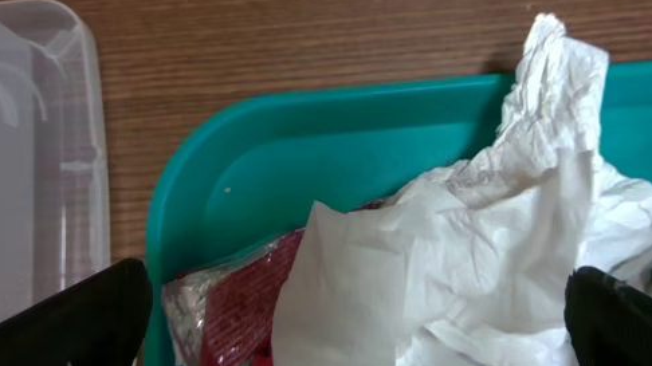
**What forward distance along the tool axis separates the fingertips from the teal tray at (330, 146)? (in mm) Number only.**
87

**Do we move right or left to line up with the teal tray?**
left

